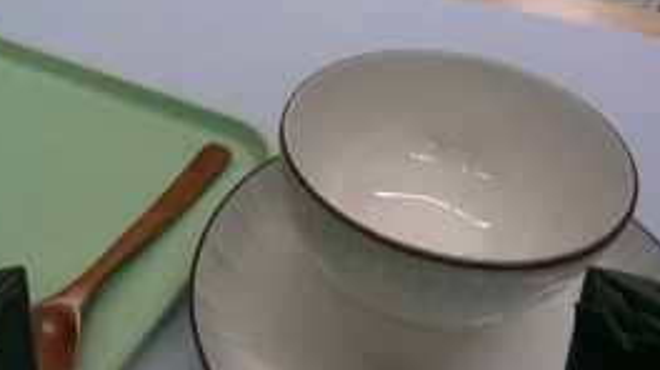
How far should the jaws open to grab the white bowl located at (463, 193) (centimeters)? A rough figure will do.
11 cm
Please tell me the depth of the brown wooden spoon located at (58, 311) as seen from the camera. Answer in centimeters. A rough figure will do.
20 cm
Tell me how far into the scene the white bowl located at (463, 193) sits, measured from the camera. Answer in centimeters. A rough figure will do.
23 cm
